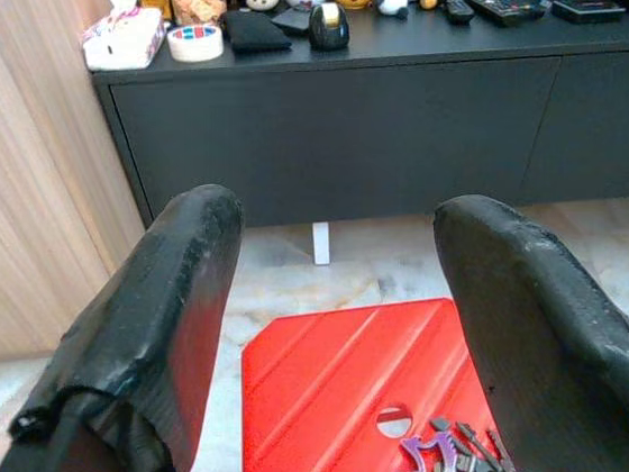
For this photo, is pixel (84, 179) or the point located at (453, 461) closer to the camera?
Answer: The nearer one is the point located at (453, 461).
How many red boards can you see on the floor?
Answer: There is one red board on the floor.
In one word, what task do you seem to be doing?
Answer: Unclear
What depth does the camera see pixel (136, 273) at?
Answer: Roughly 6.4 centimeters.
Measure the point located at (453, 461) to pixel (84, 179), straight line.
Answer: My estimate is 63.5 centimeters.
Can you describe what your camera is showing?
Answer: Between my two black gripper fingers I see a red ridged board with some small purple and grey items on it, lying on a pale marble-look floor in front of a dark cabinet with assorted things on top.
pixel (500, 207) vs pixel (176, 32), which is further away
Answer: Pixel (176, 32) is further.
